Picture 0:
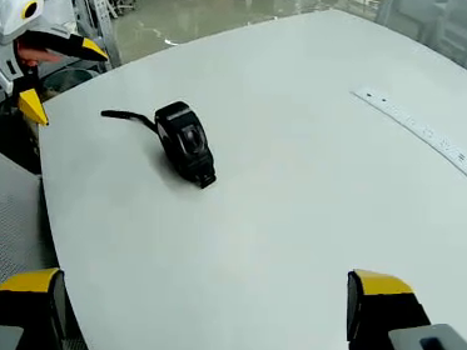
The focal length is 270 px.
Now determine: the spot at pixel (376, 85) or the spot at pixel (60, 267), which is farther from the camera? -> spot at pixel (376, 85)
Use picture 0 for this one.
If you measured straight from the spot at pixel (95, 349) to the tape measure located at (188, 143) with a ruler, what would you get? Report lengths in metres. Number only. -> 0.259
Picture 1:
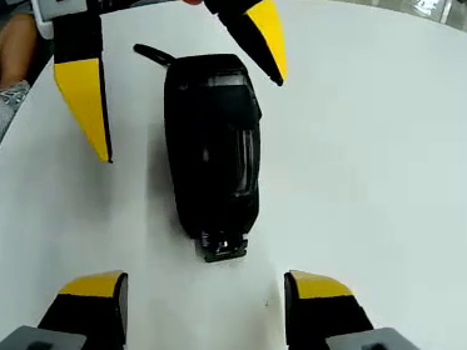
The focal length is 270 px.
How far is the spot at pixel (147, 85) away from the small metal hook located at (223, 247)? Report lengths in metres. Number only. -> 0.182
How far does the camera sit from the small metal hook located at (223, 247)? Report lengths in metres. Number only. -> 0.140
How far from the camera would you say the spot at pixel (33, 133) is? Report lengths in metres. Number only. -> 0.202
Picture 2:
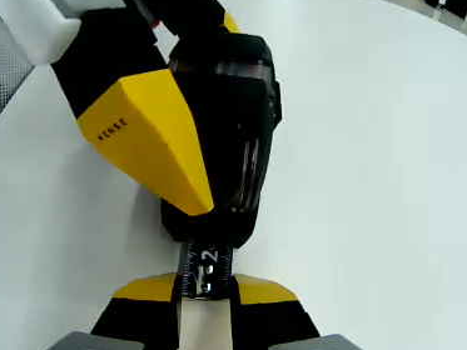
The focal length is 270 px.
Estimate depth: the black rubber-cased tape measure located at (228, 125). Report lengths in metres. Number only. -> 0.090
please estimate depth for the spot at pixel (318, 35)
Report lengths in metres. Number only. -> 0.255
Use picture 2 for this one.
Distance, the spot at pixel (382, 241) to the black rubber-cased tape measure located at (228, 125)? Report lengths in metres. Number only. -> 0.124
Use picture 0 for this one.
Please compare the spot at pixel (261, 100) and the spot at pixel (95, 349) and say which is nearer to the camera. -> spot at pixel (95, 349)
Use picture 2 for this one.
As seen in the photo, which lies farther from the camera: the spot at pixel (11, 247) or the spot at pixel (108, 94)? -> spot at pixel (11, 247)
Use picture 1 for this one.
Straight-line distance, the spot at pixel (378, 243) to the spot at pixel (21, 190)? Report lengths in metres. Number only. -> 0.269
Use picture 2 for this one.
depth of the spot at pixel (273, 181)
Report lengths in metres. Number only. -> 0.161
